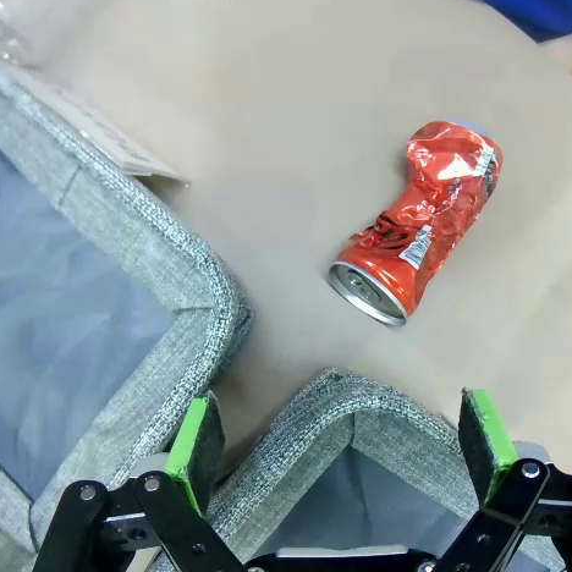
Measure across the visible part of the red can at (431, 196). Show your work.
Real size ≈ 12.5 cm
Edge pixels: (361, 309), (473, 131)
Size in pixels = sqrt((473 - 361)^2 + (309 - 131)^2) = 210 px
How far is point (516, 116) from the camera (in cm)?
30.0
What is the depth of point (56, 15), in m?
0.258
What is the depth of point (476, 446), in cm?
11.5
